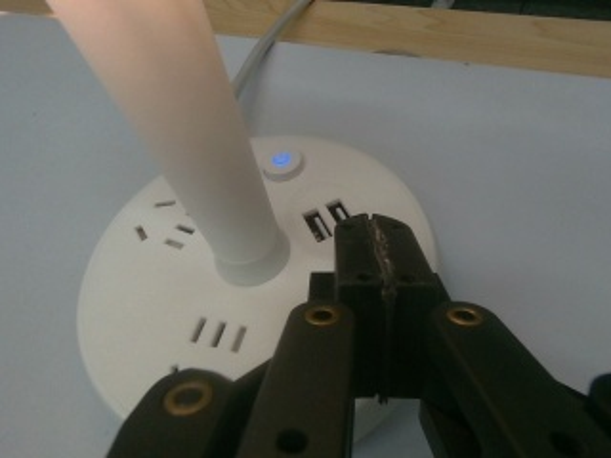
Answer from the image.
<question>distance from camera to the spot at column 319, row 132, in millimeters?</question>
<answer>210 mm</answer>
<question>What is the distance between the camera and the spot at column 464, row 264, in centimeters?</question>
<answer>15.5 cm</answer>
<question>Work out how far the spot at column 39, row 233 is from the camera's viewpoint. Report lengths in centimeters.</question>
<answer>19.6 cm</answer>
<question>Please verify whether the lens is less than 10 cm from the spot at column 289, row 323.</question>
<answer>Yes</answer>
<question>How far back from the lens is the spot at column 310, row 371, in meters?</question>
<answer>0.059 m</answer>
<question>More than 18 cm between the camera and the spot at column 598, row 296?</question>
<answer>No</answer>
